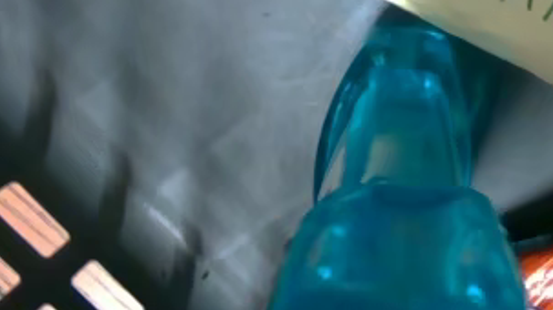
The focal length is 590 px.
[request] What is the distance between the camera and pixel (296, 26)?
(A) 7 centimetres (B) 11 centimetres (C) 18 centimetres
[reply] C
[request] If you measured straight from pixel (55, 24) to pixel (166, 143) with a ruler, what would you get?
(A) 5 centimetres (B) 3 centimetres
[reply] A
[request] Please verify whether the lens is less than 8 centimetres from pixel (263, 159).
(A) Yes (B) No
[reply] B
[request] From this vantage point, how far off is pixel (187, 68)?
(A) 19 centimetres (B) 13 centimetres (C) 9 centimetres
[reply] A
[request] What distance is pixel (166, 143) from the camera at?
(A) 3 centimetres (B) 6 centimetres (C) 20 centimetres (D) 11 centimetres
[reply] C
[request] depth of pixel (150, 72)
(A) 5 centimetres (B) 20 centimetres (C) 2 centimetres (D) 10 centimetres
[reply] B
